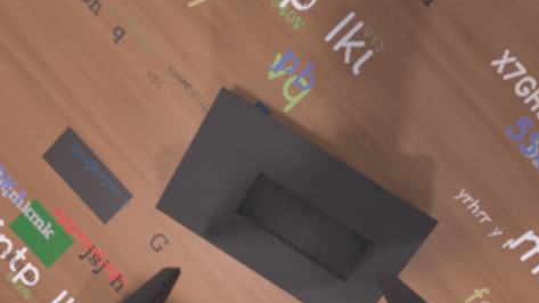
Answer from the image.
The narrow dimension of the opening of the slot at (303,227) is 22 mm.
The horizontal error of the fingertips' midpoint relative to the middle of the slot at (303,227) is 14 mm.
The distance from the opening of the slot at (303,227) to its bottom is 3 mm.
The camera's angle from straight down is 7 deg.
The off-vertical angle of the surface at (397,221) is 90 deg.
